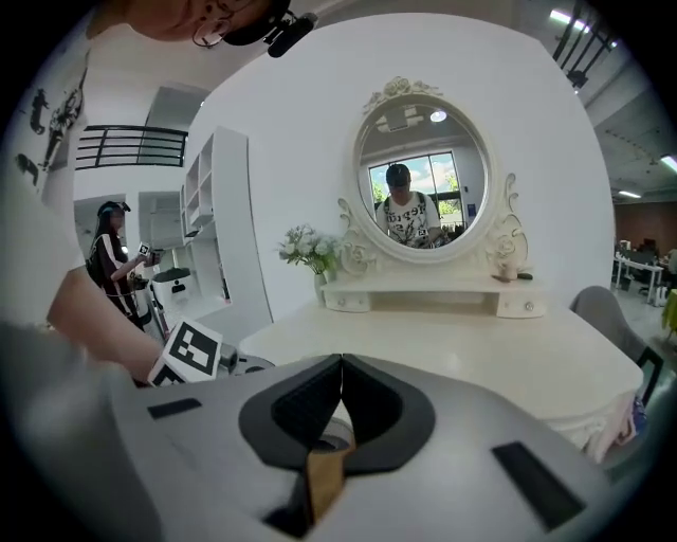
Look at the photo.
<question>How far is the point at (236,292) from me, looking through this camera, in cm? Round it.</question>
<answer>85 cm.</answer>
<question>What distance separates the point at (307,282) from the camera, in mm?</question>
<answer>797 mm.</answer>
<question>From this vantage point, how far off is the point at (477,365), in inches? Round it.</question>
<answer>9 in.</answer>
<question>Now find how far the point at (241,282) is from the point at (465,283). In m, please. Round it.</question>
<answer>1.08 m.</answer>
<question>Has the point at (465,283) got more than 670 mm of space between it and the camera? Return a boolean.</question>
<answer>False</answer>
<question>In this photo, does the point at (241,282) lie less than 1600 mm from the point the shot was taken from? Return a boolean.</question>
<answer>True</answer>
